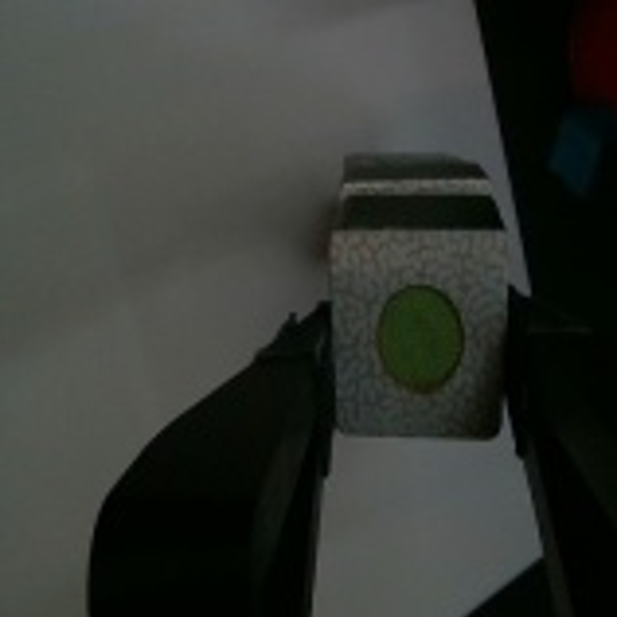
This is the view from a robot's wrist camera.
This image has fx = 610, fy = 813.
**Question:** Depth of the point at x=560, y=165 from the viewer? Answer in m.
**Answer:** 0.276 meters.

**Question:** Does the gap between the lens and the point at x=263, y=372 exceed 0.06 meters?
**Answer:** Yes.

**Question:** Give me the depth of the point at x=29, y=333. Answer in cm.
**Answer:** 21.9 centimeters.

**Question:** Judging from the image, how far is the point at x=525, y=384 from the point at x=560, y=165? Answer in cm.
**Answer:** 18.8 centimeters.

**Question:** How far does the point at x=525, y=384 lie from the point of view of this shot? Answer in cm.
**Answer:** 11.5 centimeters.

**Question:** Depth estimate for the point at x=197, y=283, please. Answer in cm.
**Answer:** 23.2 centimeters.

